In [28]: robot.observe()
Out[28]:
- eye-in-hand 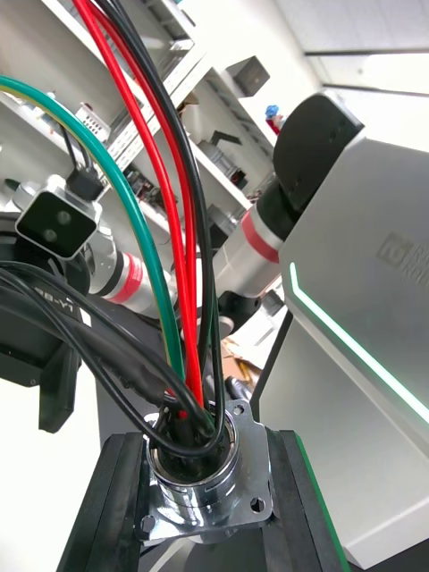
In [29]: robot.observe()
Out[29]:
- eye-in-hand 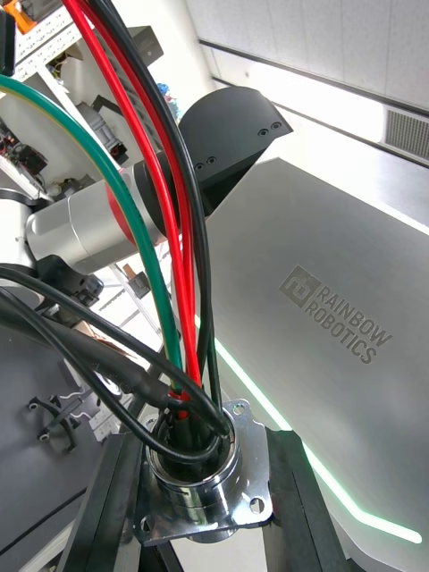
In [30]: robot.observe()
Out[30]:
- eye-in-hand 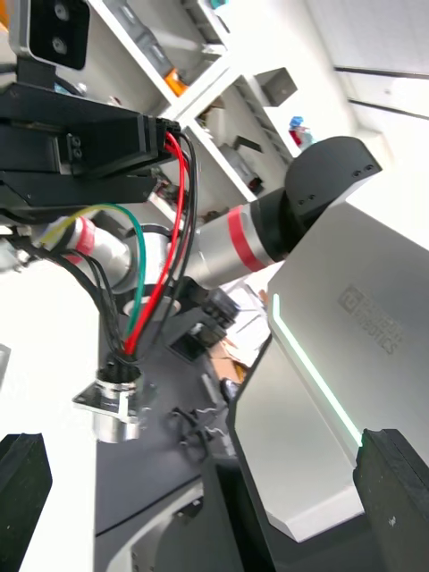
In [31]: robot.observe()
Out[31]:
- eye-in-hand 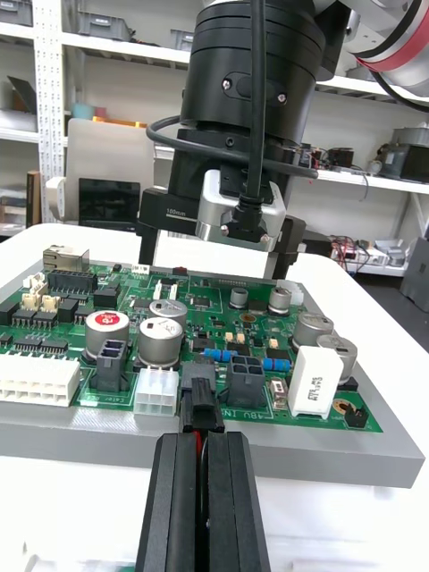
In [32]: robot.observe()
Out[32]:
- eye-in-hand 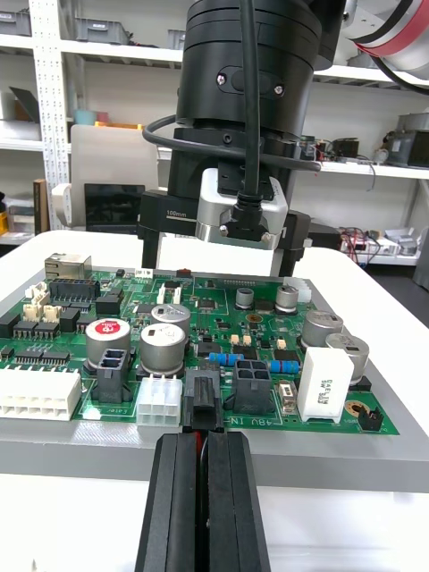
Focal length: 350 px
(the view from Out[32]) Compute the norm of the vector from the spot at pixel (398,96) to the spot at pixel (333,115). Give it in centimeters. About 50.9cm apart.
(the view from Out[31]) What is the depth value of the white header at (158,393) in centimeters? 12.3cm.
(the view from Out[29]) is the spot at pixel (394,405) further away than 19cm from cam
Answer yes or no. No
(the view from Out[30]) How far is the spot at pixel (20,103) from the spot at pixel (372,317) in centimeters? Somewhere around 23.7cm.
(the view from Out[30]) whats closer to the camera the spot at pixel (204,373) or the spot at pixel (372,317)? The spot at pixel (372,317) is closest.
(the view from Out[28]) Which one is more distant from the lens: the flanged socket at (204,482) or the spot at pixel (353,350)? The spot at pixel (353,350), I'd say.
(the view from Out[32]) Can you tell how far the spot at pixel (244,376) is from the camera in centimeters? 13.2cm.
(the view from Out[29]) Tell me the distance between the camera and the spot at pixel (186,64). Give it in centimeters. 324.5cm.
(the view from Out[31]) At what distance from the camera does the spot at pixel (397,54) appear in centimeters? That's 28.3cm.
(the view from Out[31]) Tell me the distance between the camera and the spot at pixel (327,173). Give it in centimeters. About 246.5cm from the camera.
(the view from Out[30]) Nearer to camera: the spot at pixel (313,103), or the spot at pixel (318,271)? I'd say the spot at pixel (318,271).
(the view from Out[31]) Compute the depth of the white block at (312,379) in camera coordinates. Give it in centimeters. It's roughly 12.8cm from the lens.
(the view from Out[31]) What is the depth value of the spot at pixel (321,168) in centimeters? It's about 255.7cm away.
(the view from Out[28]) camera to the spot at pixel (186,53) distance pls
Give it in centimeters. The camera is 211.9cm from the spot at pixel (186,53).
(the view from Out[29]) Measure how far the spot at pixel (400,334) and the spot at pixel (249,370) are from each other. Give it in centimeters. It comes to 7.6cm.
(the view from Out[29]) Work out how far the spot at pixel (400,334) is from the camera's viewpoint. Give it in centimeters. Approximately 14.4cm.
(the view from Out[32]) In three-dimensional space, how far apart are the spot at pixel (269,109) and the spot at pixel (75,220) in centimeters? My estimate is 172.2cm.
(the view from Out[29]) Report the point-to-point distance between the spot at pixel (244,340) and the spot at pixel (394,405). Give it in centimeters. About 8.0cm.
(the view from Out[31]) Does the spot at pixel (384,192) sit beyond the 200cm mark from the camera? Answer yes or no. Yes
